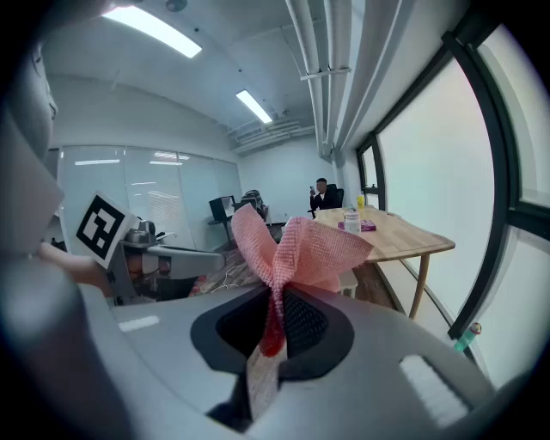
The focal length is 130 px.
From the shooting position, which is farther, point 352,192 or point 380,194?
point 352,192

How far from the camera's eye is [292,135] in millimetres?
3379

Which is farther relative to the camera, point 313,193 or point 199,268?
point 313,193

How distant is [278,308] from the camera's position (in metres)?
0.094

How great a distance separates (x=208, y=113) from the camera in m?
2.511

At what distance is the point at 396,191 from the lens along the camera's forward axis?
127.1cm

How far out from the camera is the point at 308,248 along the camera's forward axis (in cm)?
10.6

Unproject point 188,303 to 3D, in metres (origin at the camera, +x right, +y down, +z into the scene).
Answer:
(-0.048, 0.048, 0.055)

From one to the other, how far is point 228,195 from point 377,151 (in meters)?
3.721

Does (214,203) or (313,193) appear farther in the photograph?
(214,203)

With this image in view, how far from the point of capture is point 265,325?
9.3cm

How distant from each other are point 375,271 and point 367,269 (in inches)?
4.50

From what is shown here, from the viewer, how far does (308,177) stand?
3751mm

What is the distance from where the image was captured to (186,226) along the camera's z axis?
235.7cm

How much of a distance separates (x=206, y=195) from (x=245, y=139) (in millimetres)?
2086

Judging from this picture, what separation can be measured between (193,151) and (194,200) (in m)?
1.195

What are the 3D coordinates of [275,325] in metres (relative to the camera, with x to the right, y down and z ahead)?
(-0.001, 0.095, 0.094)

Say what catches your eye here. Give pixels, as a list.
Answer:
- pink mesh cloth (292,250)
